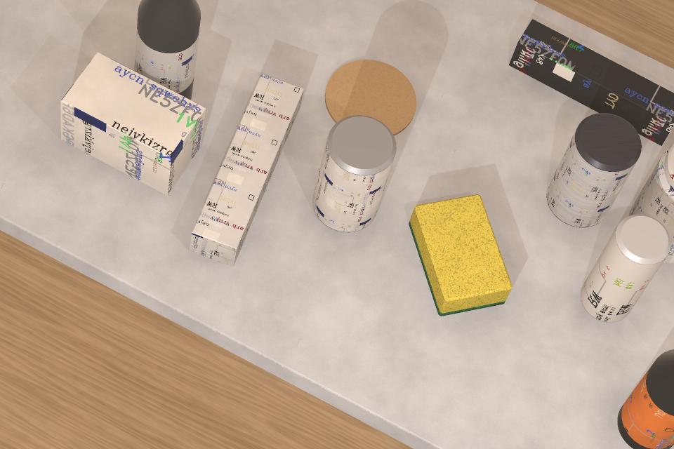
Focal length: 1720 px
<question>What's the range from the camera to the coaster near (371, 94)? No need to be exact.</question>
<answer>6 feet</answer>
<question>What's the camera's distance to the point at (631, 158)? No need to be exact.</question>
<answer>5 feet</answer>
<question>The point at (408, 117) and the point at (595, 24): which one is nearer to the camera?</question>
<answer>the point at (408, 117)</answer>
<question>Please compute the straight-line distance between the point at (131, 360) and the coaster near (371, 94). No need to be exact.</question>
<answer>3 feet</answer>
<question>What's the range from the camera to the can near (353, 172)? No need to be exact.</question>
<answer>5 feet</answer>
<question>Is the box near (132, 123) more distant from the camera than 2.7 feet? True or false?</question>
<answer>true</answer>
